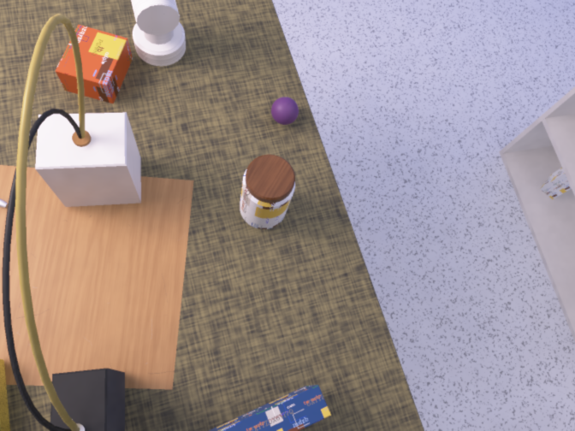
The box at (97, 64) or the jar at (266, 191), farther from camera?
The box
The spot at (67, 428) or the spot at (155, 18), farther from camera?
The spot at (155, 18)
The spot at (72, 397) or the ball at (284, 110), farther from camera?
The ball at (284, 110)
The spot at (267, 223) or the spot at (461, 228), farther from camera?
The spot at (461, 228)
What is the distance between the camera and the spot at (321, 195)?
75.3 cm
